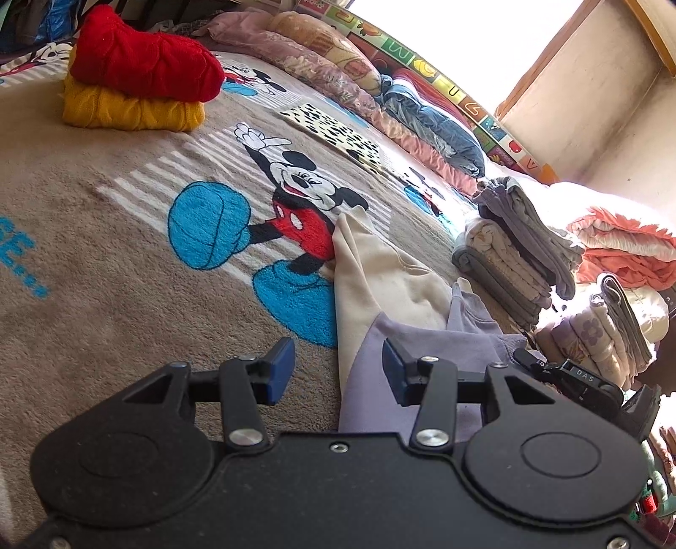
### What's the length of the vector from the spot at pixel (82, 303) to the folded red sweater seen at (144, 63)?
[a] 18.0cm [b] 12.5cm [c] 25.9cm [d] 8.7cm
[c] 25.9cm

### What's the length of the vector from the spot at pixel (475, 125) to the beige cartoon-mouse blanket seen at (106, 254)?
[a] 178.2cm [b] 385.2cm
[a] 178.2cm

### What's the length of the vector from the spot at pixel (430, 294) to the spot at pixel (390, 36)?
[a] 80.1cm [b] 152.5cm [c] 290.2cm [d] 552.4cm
[b] 152.5cm

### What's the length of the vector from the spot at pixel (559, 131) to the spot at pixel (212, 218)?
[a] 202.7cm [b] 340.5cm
[a] 202.7cm

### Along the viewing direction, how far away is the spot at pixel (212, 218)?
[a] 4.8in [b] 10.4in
[b] 10.4in

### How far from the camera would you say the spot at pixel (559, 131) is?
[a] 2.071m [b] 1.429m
[b] 1.429m

